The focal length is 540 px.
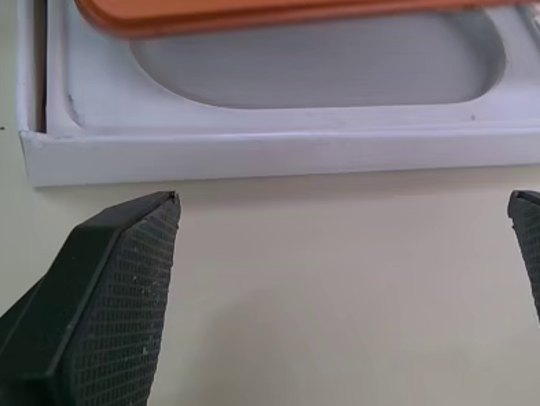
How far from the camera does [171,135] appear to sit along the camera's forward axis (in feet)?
0.47

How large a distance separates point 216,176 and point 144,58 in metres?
0.04

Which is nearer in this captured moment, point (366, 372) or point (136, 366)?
point (136, 366)

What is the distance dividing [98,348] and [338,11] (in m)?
0.11

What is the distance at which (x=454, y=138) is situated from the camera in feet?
0.55

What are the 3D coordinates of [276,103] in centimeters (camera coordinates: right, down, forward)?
(0.2, -3.1, 16.9)

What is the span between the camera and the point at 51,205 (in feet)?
0.45

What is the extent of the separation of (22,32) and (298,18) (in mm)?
74

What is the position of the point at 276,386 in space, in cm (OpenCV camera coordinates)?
(0.2, 3.9, 11.9)

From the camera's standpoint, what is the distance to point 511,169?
0.602ft

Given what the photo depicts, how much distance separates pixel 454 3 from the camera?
0.15m

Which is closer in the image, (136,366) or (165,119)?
(136,366)

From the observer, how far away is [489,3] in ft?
0.52

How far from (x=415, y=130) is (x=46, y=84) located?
0.11 m

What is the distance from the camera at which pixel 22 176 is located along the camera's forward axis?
0.14 m

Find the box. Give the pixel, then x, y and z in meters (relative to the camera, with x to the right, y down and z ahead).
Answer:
(307, 139), at (0.011, -0.018, 0.154)

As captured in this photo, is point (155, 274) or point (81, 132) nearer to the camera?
point (155, 274)

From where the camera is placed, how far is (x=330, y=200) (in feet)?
0.52
